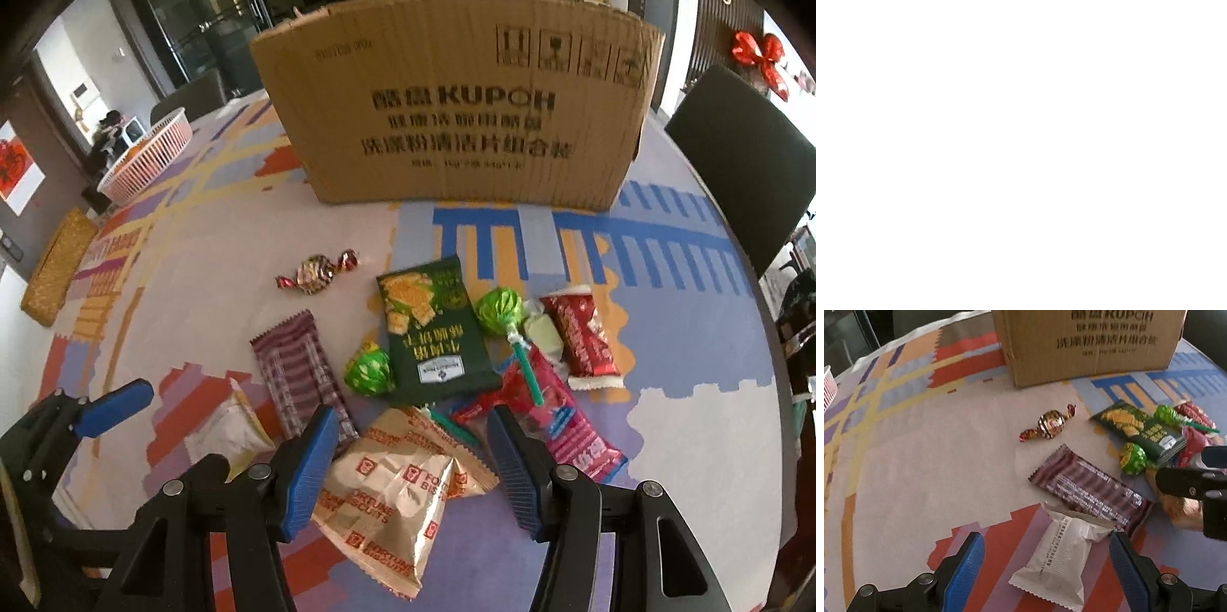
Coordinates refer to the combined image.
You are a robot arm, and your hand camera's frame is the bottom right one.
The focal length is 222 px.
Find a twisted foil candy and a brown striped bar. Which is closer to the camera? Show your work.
Twisted foil candy: pixel (1049, 424), depth ≈ 19.4 cm
Brown striped bar: pixel (1085, 493), depth ≈ 16.7 cm
Compare the depths: 16.7 < 19.4
Closer: brown striped bar
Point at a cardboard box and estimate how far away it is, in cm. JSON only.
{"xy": [1085, 323], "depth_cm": 18.5}
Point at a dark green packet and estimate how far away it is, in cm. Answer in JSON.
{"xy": [1140, 430], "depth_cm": 18.5}
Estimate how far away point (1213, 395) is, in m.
0.242
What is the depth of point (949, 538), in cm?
16.0
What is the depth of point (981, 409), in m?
0.232
